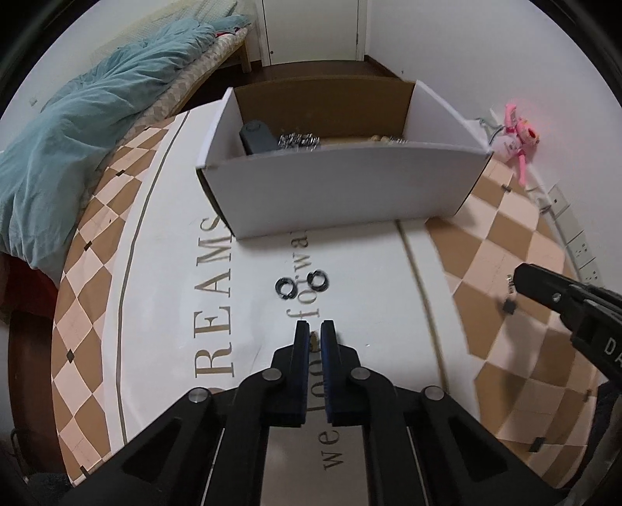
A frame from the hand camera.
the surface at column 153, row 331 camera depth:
136 mm
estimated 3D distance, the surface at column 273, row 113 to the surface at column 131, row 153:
243 mm
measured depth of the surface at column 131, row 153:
249 mm
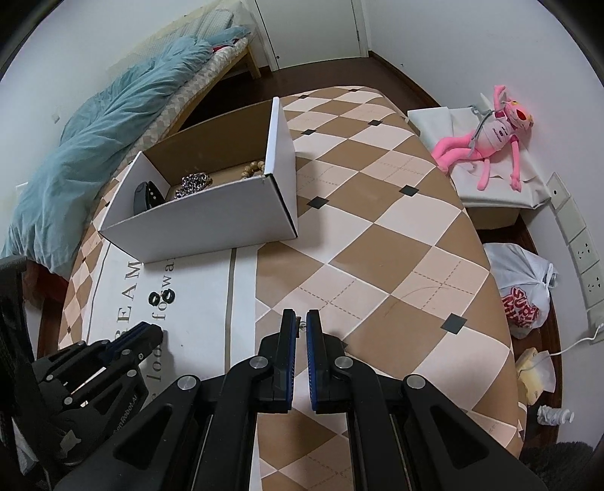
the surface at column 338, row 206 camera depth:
192 mm
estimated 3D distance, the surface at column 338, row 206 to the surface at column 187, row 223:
122 mm
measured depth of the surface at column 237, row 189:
133 mm
